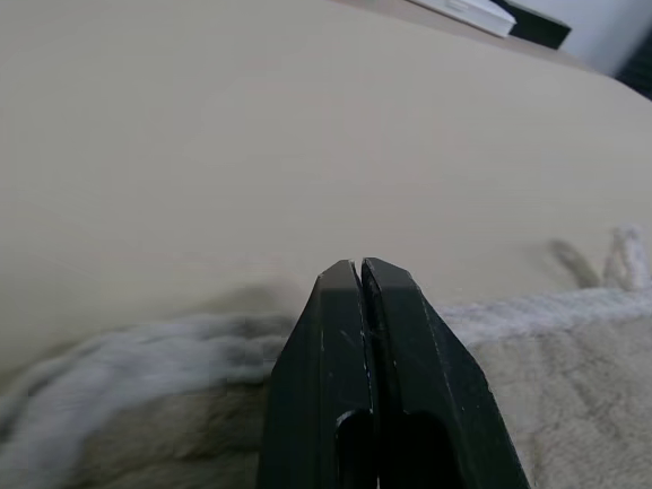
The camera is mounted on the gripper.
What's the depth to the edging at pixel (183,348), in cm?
8.6 cm.
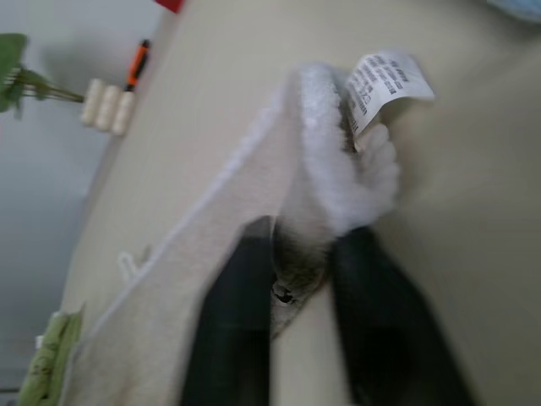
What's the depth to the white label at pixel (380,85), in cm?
9.5 cm.
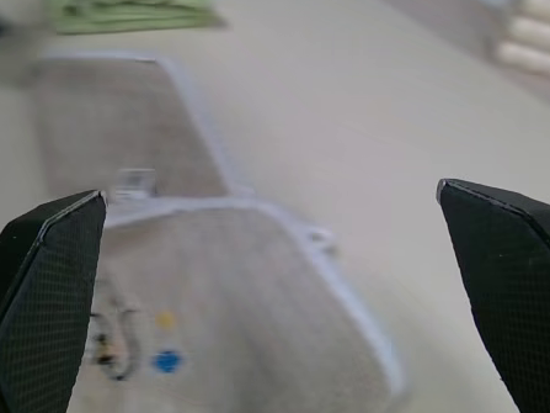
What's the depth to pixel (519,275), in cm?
7.8 cm.
